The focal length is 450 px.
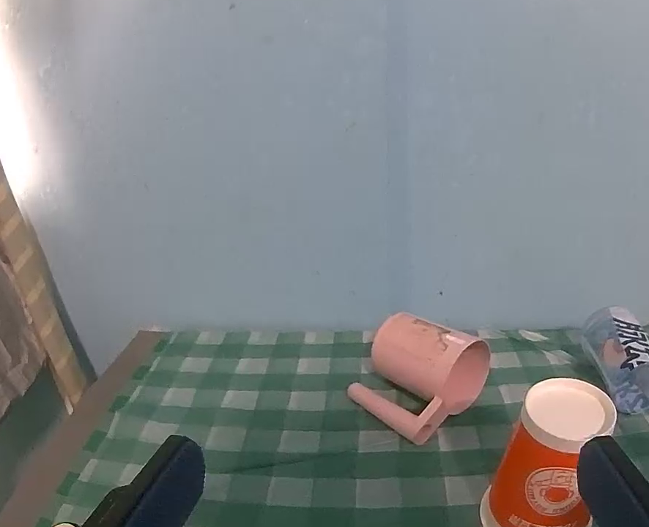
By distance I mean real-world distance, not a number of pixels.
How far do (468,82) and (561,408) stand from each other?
0.335 m

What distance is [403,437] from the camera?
36.7 centimetres

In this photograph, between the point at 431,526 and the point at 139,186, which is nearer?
the point at 431,526

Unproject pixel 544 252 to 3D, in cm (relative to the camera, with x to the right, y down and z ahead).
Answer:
(25.1, -1.7, 47.3)

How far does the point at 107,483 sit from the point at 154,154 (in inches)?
14.18

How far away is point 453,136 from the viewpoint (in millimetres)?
445

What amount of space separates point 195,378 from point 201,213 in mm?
190

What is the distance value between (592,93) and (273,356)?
465 millimetres

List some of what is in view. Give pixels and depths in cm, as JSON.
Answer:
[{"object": "orange paper cup", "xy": [546, 473], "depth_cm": 21.4}, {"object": "handle", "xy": [396, 415], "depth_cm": 37.0}, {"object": "green checked tablecloth", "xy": [318, 473], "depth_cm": 33.8}, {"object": "blue-and-white cup", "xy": [628, 359], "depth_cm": 33.1}]

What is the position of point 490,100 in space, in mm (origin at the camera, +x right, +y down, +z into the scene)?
(166, -173, 423)

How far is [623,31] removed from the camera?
36.1cm

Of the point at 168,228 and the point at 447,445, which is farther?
the point at 168,228

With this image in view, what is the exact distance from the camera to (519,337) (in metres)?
0.494

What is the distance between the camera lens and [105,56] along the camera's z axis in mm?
463

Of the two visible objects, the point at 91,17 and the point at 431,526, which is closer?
the point at 431,526

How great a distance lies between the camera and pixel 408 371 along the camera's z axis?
1.277ft

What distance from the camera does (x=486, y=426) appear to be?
365 millimetres

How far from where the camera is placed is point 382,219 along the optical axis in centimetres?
49.2
